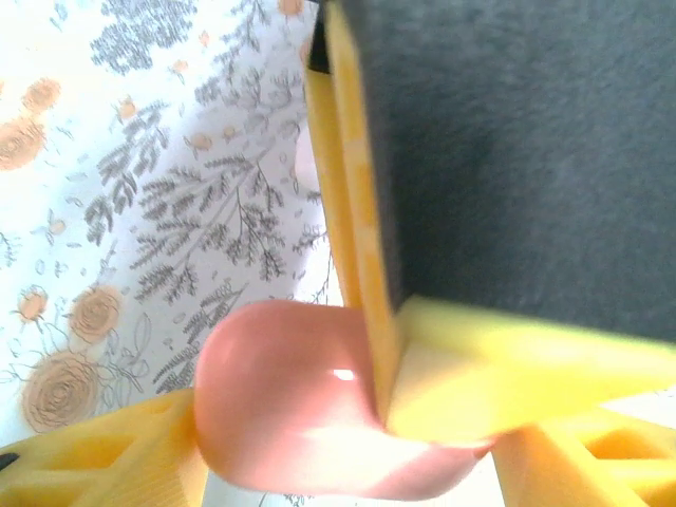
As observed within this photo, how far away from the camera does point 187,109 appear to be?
272 mm

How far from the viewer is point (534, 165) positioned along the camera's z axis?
0.032 metres

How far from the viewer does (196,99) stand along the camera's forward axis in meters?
0.274

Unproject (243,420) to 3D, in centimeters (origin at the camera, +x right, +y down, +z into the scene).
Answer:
(-1.6, 2.7, 6.7)

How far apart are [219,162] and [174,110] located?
0.055 m

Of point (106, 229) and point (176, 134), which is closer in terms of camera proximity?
point (106, 229)

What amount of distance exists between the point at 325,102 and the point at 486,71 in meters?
0.051

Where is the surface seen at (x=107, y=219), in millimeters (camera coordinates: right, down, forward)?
(-141, -21, 246)

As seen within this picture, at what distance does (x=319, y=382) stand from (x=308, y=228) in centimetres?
17.3

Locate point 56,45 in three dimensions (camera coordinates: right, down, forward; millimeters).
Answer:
(-211, -154, 302)

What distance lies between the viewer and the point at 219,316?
0.721 feet

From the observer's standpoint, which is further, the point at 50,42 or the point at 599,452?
the point at 50,42

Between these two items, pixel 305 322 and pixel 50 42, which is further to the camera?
pixel 50 42

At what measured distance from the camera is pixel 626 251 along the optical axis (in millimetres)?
35

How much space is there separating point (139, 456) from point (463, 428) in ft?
0.164

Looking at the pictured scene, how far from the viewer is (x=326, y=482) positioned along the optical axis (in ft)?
0.249

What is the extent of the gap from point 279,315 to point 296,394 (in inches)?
0.51

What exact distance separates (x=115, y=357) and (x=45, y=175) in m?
0.134

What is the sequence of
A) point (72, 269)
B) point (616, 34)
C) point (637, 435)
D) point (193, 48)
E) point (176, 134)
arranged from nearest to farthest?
point (616, 34)
point (637, 435)
point (72, 269)
point (176, 134)
point (193, 48)

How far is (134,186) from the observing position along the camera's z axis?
0.253m

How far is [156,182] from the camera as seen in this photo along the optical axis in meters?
0.253

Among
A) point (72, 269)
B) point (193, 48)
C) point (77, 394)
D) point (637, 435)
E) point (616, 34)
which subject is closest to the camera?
point (616, 34)

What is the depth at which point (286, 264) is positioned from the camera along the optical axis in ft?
0.747
